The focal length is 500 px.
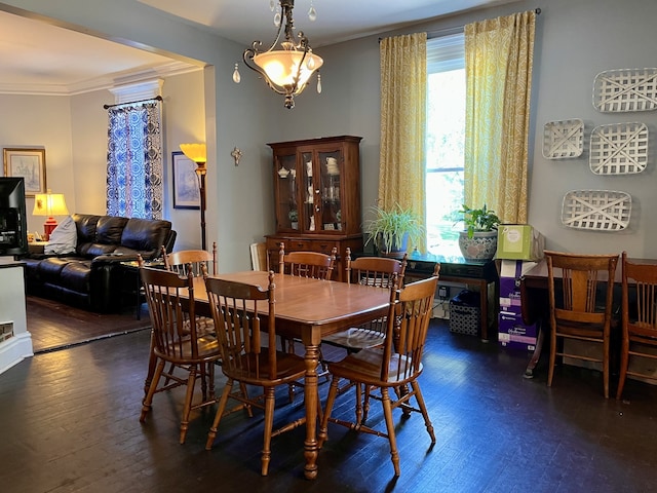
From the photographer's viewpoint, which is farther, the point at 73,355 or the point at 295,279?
the point at 73,355

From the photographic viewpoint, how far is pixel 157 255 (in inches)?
231

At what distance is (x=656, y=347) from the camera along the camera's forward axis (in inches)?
135

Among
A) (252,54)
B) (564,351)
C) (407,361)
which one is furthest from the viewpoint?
(564,351)

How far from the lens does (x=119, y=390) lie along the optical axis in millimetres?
3369

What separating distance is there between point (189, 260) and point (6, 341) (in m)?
1.65

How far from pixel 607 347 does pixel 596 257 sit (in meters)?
0.61

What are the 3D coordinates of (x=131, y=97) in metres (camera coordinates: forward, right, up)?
(6.98, -2.73, 2.08)

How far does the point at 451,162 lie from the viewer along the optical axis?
505 cm

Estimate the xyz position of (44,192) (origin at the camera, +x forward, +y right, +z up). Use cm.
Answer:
(779, -440, 84)

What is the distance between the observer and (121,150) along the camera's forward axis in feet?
23.3

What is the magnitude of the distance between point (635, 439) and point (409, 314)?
4.82ft

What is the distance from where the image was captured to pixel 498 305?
4703mm

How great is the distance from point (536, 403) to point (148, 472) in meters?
2.30

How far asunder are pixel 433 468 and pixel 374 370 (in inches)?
21.0

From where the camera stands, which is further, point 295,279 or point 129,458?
point 295,279

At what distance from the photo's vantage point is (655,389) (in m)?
3.37

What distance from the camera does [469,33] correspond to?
4.67 m

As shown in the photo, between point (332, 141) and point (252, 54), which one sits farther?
point (332, 141)

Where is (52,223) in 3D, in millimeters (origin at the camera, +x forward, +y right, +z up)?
(7379, -4048, 339)

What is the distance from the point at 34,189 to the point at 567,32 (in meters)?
7.53

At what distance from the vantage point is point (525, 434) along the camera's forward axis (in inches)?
108

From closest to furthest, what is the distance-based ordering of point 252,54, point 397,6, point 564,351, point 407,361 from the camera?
point 407,361 < point 252,54 < point 564,351 < point 397,6
